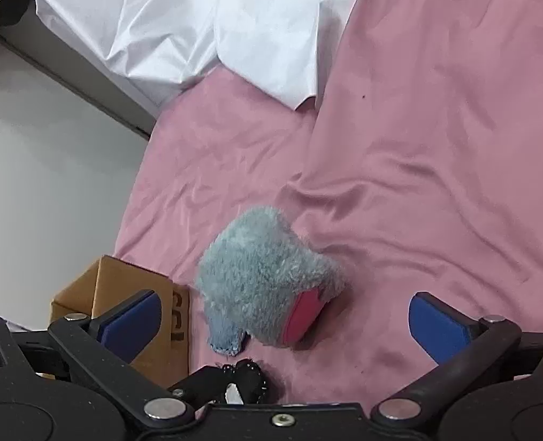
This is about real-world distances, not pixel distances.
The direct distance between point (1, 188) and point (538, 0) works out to 152.5 centimetres.
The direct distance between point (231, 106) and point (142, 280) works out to 23.7 centimetres.
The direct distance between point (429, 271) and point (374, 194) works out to 7.3 centimetres.
